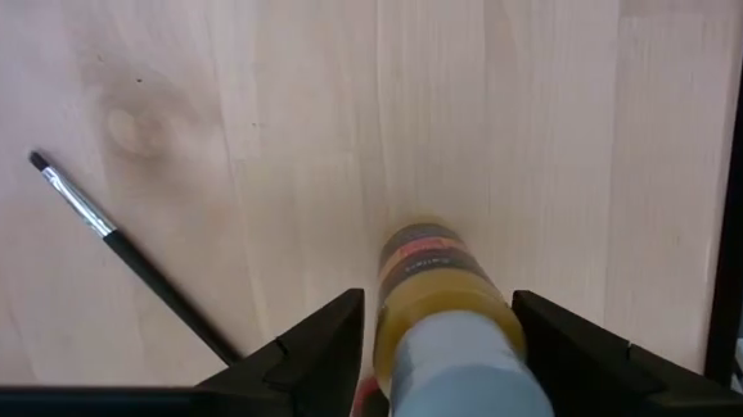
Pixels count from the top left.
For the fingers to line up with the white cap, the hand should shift 0.2 cm right.
